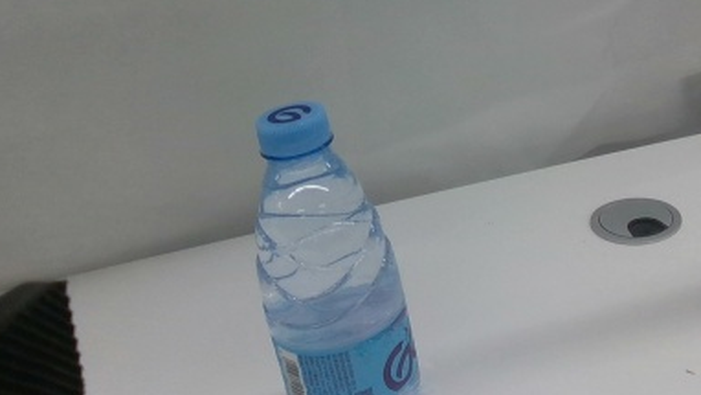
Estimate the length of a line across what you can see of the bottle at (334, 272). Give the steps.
Real span ≈ 6.2 cm
Edge pixels: (263, 288), (394, 259)
Span in the image = √((394 − 263)² + (288 − 259)²) = 134 px
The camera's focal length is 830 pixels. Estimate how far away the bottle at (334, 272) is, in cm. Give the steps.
Depth = focal length × real span ÷ span in the image = 830 × 6.2 ÷ 134 = 38.4 cm
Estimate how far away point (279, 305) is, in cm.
38.1
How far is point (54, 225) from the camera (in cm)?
62.1
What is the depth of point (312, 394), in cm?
38.9
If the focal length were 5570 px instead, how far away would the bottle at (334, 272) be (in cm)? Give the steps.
Depth = focal length × real span ÷ span in the image = 5570 × 6.2 ÷ 134 = 257.7 cm
